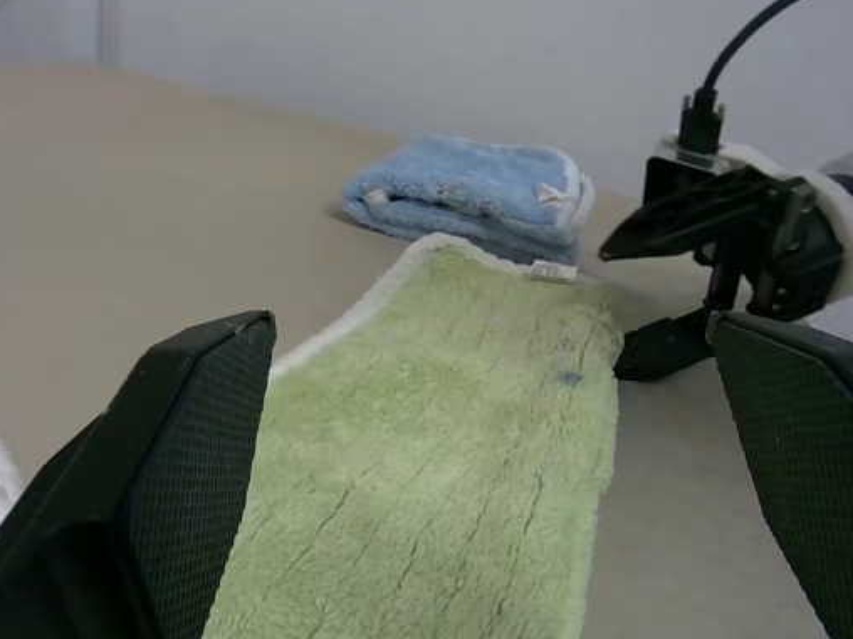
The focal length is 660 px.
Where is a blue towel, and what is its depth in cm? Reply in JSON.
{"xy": [514, 200], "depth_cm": 36.5}
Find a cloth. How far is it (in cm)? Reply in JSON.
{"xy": [432, 470], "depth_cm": 20.2}
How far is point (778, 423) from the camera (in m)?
0.084
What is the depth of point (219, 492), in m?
0.078
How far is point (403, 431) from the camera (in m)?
0.217
